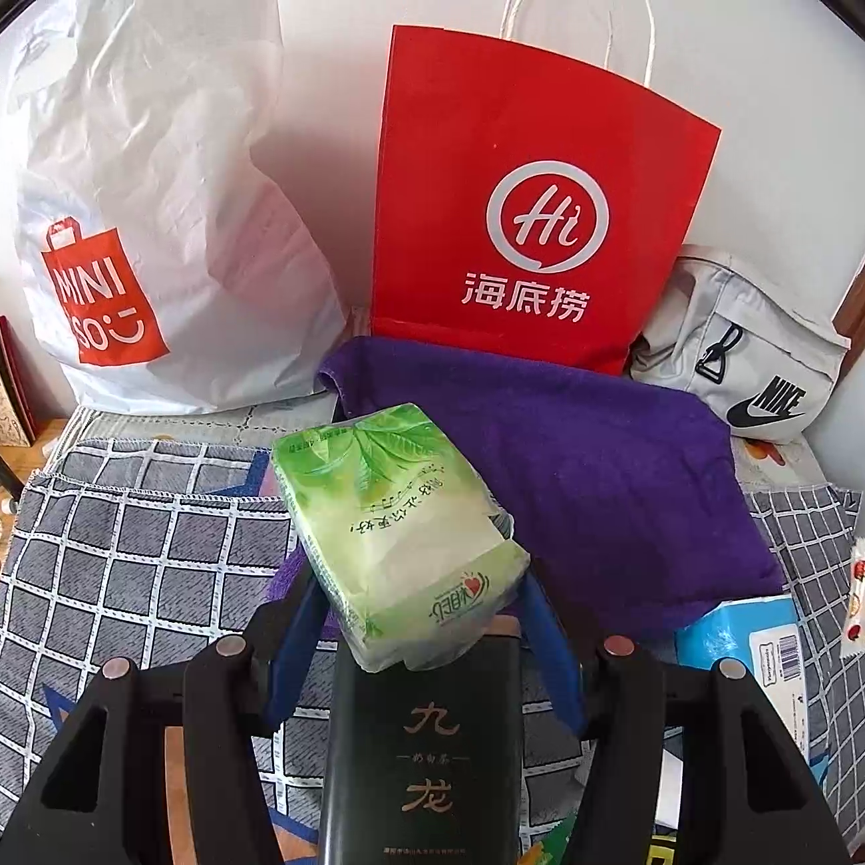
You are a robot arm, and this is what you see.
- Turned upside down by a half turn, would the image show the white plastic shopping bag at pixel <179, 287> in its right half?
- yes
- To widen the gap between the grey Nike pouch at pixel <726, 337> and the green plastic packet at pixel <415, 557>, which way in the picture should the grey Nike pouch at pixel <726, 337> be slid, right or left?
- right
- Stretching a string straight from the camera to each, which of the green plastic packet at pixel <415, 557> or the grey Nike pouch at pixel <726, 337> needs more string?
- the grey Nike pouch
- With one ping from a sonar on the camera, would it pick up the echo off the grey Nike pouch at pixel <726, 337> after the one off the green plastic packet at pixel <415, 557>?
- yes
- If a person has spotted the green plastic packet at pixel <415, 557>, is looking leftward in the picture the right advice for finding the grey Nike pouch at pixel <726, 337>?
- no
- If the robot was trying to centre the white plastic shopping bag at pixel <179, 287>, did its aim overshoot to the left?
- no
